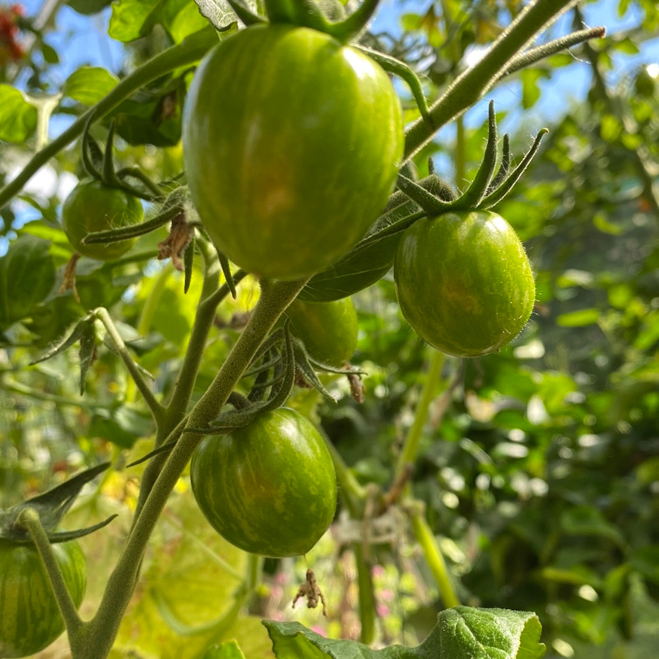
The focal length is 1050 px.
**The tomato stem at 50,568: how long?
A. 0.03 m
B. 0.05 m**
A

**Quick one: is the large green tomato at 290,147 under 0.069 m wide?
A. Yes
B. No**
A

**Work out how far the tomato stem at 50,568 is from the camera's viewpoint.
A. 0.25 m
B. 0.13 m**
A

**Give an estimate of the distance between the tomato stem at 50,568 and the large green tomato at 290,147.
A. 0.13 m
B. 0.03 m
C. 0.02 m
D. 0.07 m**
A

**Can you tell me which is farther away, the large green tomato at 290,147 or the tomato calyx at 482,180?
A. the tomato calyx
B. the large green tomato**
A

